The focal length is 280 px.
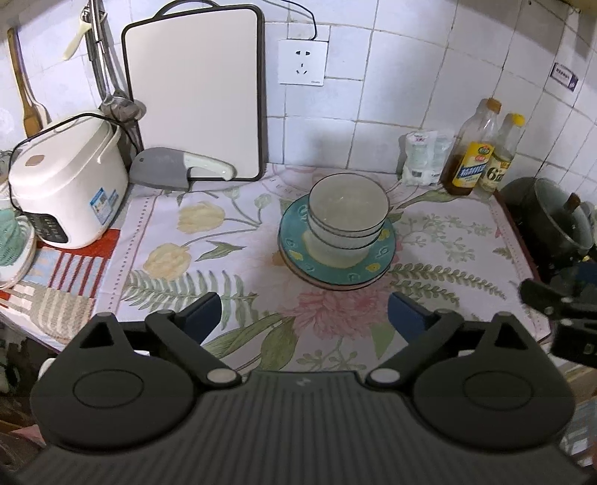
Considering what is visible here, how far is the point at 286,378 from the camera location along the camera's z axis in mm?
61

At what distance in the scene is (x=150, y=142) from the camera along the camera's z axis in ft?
1.692

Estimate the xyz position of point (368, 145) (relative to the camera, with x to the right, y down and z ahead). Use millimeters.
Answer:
(146, -203, 597)

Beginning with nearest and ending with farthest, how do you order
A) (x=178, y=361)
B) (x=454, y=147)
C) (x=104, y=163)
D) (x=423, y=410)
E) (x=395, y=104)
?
(x=423, y=410), (x=178, y=361), (x=104, y=163), (x=395, y=104), (x=454, y=147)

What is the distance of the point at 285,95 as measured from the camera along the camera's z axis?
0.503 m

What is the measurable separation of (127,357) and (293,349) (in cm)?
34.8

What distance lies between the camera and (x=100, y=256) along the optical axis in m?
0.451

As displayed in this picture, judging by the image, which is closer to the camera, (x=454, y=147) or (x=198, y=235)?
(x=198, y=235)

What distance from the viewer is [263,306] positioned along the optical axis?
0.421 m

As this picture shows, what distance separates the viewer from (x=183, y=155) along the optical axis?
1.734 ft

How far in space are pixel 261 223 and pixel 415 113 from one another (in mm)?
398

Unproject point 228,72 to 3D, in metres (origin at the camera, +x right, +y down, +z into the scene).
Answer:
(-0.135, -0.295, 0.428)

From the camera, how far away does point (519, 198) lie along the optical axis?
67.7 cm

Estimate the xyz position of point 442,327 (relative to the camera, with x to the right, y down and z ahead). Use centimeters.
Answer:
(4.7, 3.1, 8.3)

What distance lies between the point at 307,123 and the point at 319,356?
1.471 feet

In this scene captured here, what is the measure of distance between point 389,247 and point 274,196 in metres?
0.255

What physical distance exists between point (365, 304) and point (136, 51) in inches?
24.57

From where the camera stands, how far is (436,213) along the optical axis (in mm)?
572

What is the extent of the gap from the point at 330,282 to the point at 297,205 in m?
0.157

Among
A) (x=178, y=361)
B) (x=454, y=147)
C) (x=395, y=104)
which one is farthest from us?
(x=454, y=147)

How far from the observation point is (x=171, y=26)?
1.145 ft

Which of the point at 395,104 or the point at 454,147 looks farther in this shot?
the point at 454,147

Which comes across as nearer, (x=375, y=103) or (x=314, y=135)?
(x=375, y=103)
